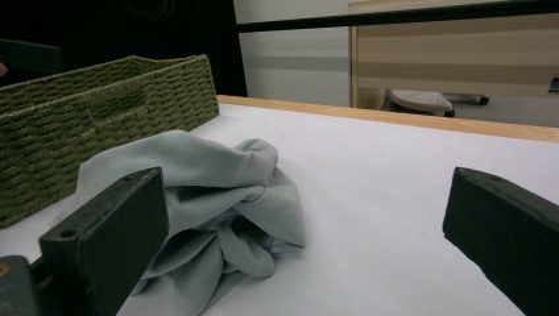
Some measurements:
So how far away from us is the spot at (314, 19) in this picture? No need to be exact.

about 119 cm

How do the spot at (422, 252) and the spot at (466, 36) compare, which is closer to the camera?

the spot at (422, 252)

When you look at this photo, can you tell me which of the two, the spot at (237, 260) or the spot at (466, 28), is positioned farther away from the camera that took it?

the spot at (466, 28)

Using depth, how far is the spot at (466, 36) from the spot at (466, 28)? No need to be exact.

about 3 cm

